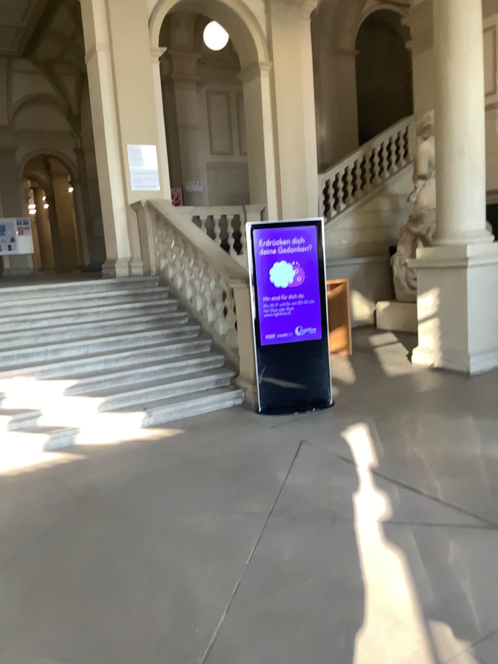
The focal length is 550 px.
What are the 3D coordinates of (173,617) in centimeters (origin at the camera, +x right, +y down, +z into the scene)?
(-32, 126, 236)

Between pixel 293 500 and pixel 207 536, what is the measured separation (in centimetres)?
63

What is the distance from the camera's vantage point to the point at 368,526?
3.00 metres

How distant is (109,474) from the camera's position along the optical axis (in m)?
3.96

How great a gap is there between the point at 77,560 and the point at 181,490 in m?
0.90

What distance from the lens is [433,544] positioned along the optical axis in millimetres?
2773

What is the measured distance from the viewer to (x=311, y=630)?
2232 mm

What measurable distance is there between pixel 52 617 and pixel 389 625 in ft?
4.72

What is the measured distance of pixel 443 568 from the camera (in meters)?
2.57

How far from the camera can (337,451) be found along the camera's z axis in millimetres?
4121

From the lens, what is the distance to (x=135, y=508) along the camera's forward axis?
3393mm

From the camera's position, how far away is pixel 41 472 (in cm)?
411

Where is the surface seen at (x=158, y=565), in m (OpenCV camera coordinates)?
(-0.45, 1.20, 2.74)

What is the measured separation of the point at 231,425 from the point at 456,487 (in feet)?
7.01

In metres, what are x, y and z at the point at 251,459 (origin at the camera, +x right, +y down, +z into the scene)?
(0.03, 1.00, 4.08)

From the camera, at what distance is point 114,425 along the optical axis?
498 cm
